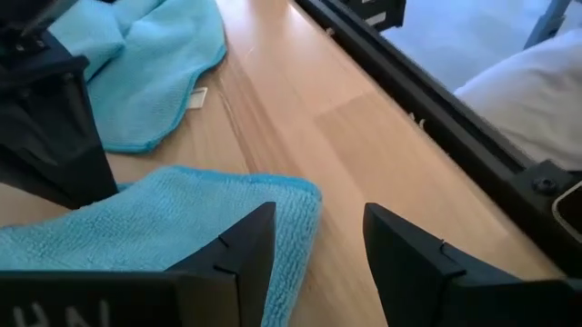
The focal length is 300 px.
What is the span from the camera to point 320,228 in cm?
13.8

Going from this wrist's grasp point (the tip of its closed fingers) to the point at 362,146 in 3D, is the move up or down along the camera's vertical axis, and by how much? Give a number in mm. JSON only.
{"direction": "up", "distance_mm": 30}

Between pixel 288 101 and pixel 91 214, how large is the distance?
125 mm

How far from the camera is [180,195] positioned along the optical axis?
0.148 metres

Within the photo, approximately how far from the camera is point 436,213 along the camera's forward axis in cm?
13.2

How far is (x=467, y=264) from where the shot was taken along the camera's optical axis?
0.061 m

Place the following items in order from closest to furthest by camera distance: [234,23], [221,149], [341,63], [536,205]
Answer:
[536,205]
[221,149]
[341,63]
[234,23]

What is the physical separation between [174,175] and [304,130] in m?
0.077

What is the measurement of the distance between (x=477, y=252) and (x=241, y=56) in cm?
20.2

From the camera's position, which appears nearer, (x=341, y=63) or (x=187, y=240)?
(x=187, y=240)

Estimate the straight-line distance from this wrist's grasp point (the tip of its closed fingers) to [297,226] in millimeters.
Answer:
23

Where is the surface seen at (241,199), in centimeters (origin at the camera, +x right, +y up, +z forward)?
(-2.5, -1.6, 14.4)

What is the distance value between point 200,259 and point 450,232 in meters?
0.109

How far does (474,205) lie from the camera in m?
0.132

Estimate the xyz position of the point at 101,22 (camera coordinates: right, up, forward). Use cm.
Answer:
(-14.7, 11.0, 22.3)

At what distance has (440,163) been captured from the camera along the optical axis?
14.7cm

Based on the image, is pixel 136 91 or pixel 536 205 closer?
pixel 536 205

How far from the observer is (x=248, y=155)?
171 mm

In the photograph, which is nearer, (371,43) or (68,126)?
(68,126)

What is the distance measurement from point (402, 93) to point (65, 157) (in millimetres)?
184

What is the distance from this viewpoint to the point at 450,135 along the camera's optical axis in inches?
5.96

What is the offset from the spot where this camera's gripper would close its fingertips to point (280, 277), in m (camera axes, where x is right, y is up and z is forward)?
(-0.015, -0.026, 0.010)

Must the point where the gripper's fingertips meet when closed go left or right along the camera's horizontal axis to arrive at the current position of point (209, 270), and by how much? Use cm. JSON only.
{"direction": "left", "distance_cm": 2.7}

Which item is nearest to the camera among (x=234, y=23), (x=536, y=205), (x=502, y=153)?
(x=536, y=205)

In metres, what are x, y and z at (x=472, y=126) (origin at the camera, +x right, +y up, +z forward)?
(0.093, 0.021, 0.152)

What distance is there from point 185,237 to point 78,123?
79 mm

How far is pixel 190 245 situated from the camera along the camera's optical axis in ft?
0.432
